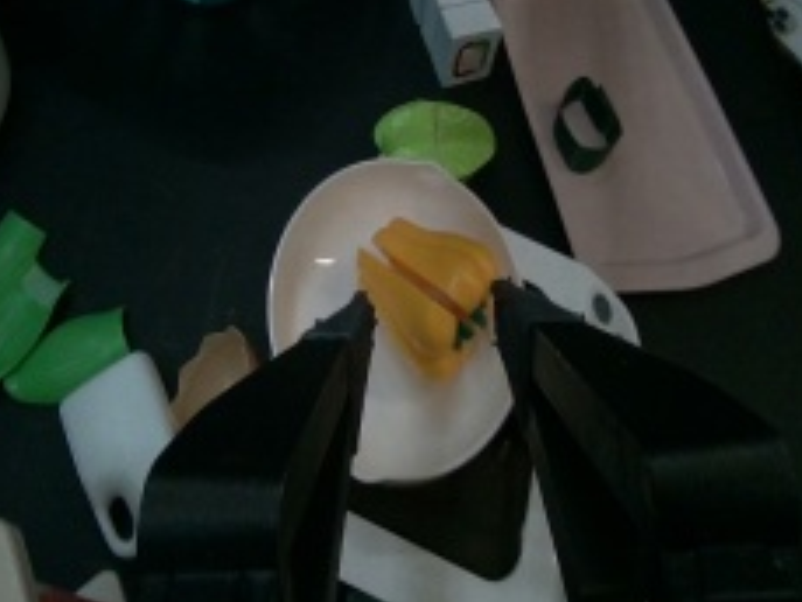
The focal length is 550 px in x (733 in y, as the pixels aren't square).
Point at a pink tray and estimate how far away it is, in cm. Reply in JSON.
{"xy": [674, 162], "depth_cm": 39.7}
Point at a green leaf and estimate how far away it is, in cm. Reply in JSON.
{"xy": [439, 134], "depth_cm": 34.0}
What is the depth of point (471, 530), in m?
0.24
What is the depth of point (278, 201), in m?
0.34
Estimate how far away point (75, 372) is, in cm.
27.2
